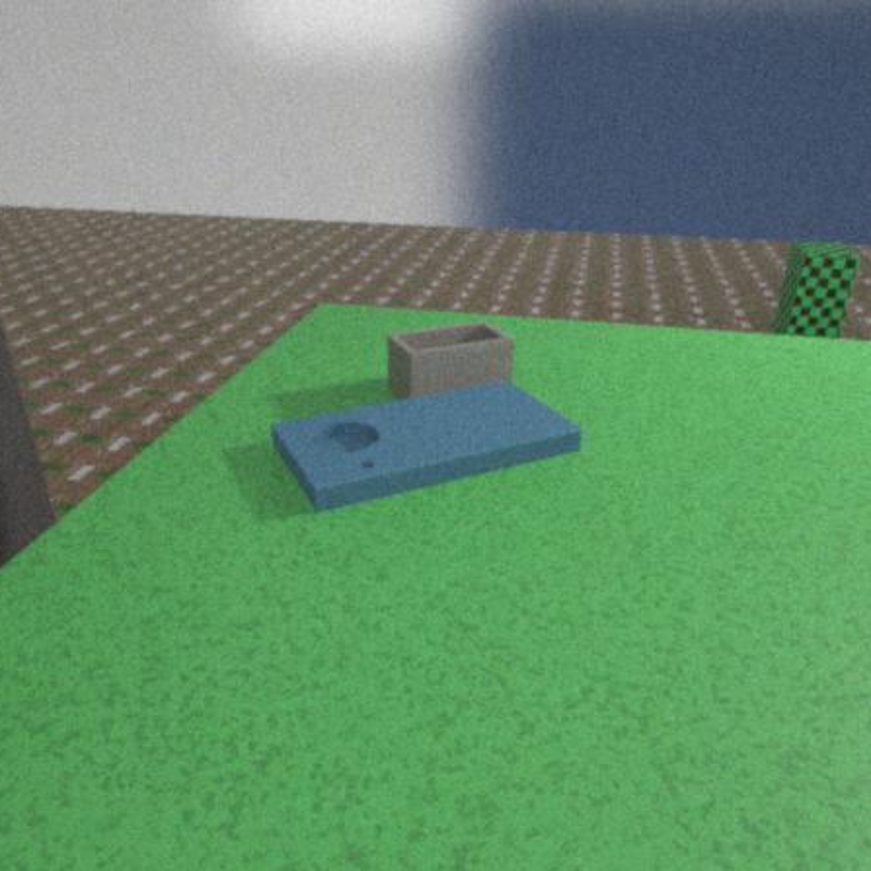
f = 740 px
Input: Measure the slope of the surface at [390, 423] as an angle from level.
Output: 0 deg
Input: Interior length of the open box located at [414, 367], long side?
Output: 6.1 cm
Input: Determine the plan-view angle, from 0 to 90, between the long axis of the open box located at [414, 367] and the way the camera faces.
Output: 66 deg
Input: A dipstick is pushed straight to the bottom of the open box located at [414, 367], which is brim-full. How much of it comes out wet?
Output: 3.3 cm
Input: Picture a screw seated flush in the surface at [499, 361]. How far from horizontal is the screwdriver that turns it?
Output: 0 deg
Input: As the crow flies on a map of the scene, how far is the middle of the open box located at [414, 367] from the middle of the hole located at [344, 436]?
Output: 11.0 cm
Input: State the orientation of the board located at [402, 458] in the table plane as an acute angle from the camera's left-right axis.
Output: 26 deg
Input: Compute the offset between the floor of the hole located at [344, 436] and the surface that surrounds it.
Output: 0.9 cm
